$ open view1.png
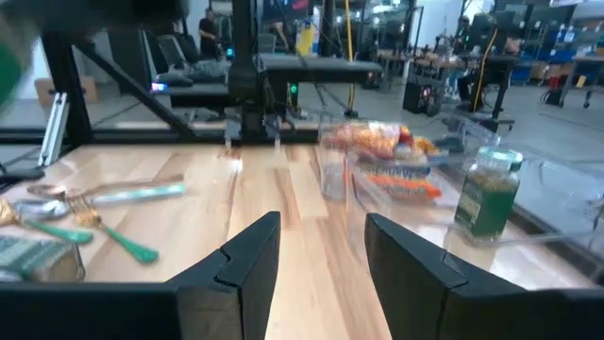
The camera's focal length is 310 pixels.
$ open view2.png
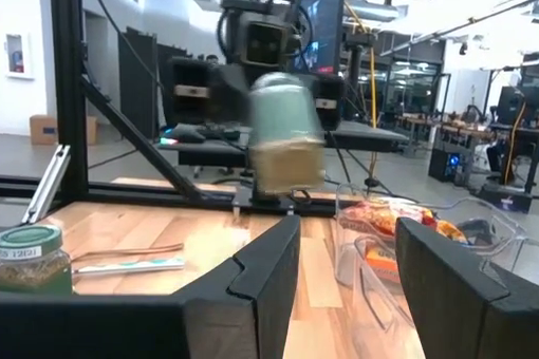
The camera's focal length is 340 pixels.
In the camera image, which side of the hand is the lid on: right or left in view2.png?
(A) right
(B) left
(B)
